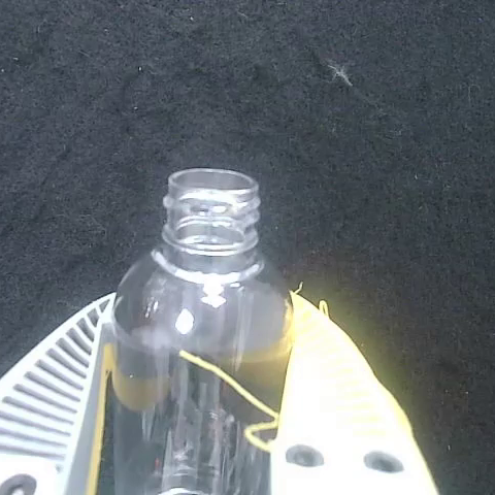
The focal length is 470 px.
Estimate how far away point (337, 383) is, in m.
0.096
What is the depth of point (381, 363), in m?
0.184
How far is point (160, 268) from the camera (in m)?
0.110
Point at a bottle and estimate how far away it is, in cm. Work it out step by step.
Pixel: (202, 296)
Opposite edges: (113, 332), (289, 332)
Span in pixels = 289 - 113 = 176 px
True span ≈ 4.1 cm
Depth = focal length * true span / span in pixels = 470 * 4.1 / 176 = 10.9 cm
